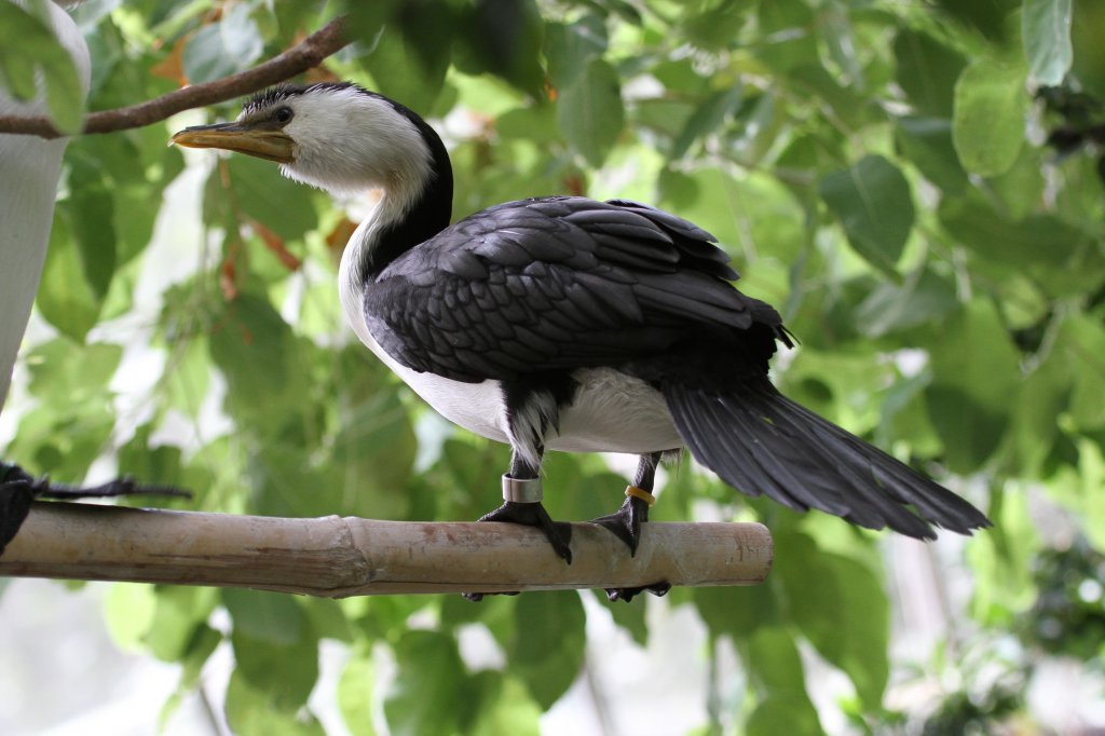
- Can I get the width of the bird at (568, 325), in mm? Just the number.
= 164
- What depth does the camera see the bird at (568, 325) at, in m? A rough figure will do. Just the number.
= 0.81
